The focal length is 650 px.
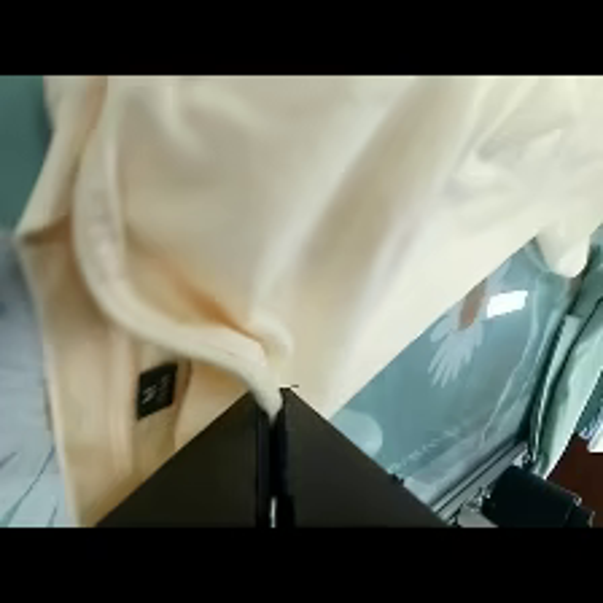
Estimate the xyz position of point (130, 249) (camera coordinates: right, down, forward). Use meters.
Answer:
(-0.043, -0.018, 0.186)

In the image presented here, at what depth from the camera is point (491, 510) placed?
65.3 cm

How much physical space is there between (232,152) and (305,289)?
2.89 inches

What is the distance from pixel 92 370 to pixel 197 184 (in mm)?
63

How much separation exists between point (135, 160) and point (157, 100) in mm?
17

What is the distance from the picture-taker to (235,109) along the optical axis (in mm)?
195

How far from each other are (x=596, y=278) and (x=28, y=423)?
0.66m

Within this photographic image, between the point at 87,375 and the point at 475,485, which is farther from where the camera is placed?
the point at 475,485

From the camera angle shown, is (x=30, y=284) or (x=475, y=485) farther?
(x=475, y=485)

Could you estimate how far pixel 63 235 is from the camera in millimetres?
168

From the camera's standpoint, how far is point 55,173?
0.16 m

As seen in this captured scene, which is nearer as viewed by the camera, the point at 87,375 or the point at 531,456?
the point at 87,375

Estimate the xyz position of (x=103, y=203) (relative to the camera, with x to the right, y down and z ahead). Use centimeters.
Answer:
(-4.6, -2.9, 16.9)

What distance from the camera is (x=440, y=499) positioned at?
56.2 cm

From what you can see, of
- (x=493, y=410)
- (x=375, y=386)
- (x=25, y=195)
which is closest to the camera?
(x=25, y=195)

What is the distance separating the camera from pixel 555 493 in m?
0.63

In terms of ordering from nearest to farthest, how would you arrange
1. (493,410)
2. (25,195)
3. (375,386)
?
(25,195)
(375,386)
(493,410)

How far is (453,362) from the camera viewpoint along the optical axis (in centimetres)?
46.5

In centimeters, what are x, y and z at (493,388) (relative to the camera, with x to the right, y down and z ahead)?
(19.1, 6.9, 58.0)

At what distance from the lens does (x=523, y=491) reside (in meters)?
0.65

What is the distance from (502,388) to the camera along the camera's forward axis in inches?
23.74

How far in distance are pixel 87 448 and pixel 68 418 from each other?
1.3 cm
